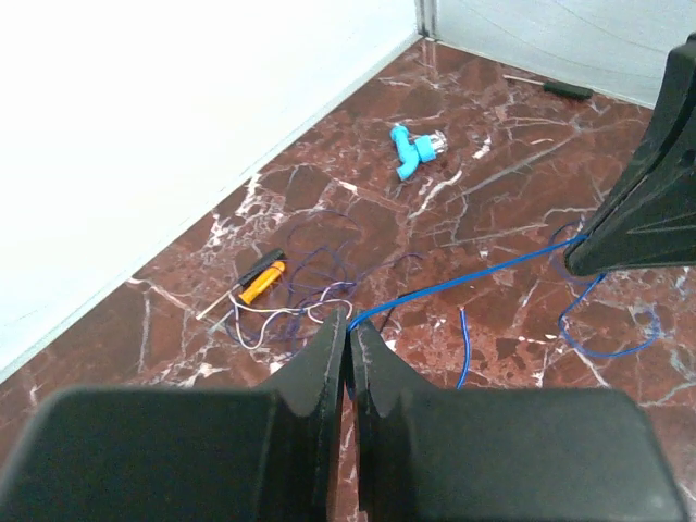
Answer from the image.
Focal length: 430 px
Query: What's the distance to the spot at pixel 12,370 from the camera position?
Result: It's roughly 22.9 in from the lens.
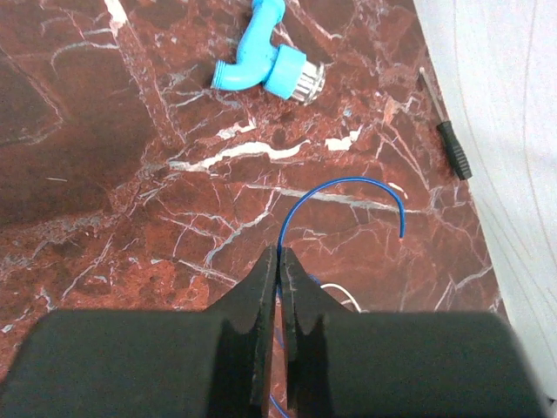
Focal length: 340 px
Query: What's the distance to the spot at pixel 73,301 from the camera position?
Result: It's roughly 7.5 in from the lens.
